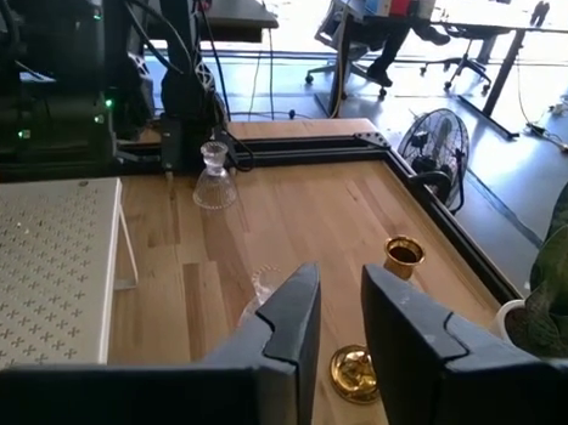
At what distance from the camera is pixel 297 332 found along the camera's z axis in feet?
0.22

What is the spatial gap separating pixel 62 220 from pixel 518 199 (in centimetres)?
265.3

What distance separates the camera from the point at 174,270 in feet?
1.74

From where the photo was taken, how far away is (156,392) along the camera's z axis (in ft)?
0.11

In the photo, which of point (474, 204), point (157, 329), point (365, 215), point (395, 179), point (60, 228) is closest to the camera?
point (60, 228)

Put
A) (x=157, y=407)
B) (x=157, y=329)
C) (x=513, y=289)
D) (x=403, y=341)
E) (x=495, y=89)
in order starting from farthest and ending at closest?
(x=495, y=89), (x=513, y=289), (x=157, y=329), (x=403, y=341), (x=157, y=407)

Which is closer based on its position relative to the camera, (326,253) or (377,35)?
(326,253)

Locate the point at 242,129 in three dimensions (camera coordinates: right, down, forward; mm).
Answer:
(-85, -176, 838)

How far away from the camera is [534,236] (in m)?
2.13

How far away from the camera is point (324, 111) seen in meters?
3.04

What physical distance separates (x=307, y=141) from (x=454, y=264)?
379mm

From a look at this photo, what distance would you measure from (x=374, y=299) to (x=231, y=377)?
6.1 cm

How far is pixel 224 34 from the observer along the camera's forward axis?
1.05 metres

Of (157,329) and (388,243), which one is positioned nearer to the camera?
(388,243)

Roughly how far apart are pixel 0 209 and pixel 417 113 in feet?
10.79

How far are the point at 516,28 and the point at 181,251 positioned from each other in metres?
2.94

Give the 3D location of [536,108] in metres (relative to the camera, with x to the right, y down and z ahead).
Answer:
(2.429, -0.999, 3.596)

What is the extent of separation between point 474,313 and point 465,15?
2.77 m

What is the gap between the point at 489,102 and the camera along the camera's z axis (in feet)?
11.07

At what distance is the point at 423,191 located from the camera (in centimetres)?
70.1

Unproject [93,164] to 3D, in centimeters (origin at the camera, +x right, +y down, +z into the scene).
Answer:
(-31.9, -8.1, 68.0)

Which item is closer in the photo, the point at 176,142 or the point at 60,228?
the point at 60,228

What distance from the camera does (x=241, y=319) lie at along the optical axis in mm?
476
